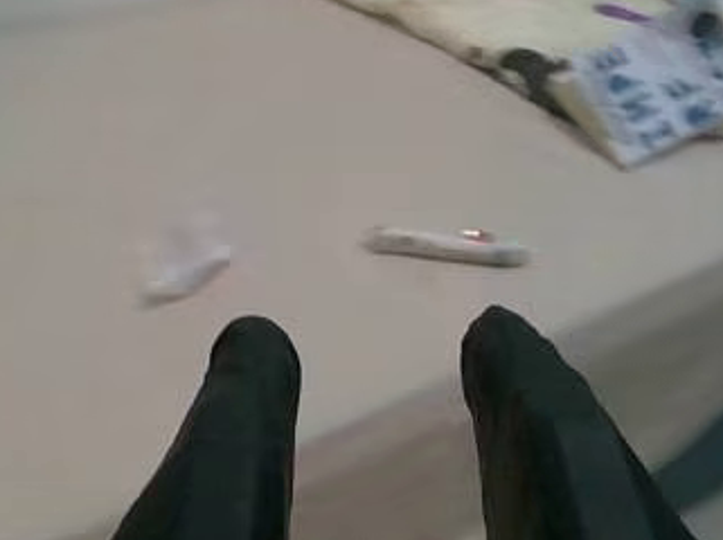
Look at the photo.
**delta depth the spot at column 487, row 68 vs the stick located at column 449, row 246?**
0.301 meters

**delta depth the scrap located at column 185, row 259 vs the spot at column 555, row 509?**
0.776 meters

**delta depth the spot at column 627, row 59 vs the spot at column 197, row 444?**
1.007 meters

